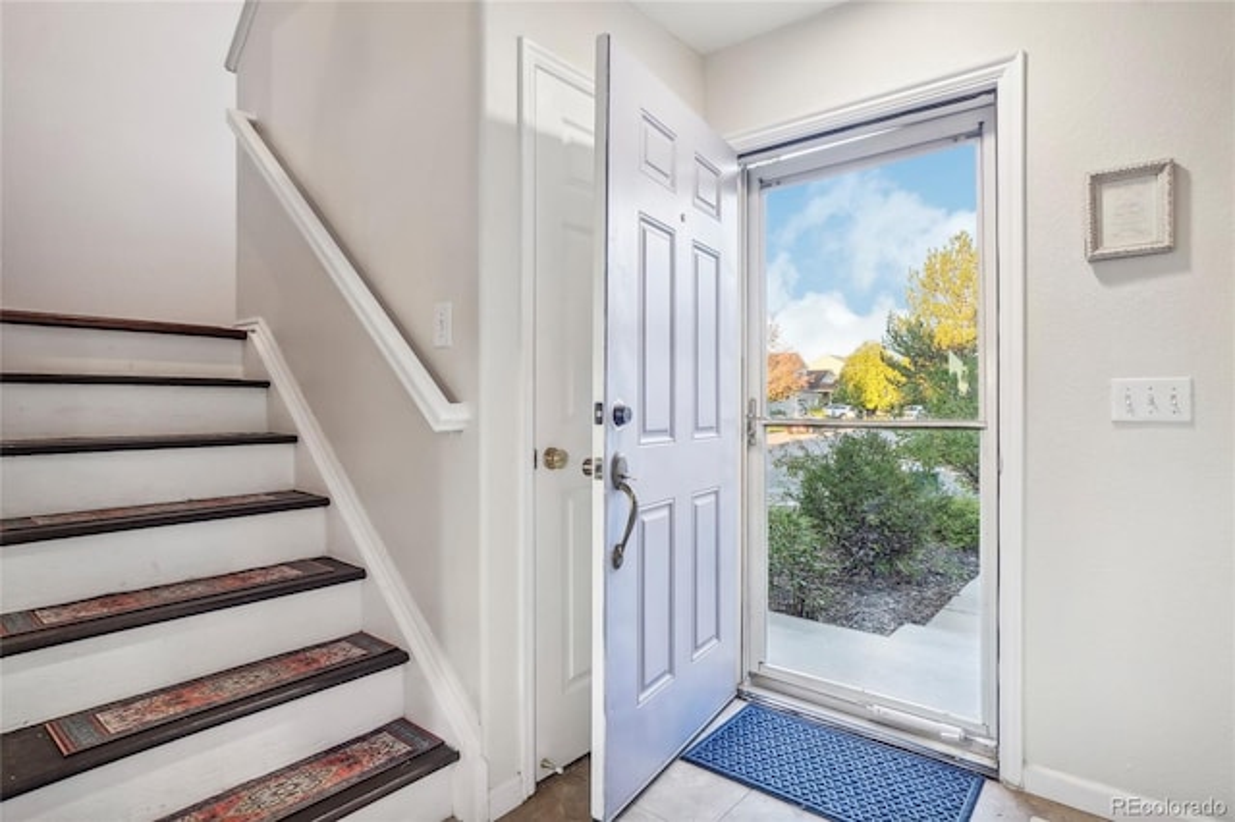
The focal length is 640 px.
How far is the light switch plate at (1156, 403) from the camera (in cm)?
156.1
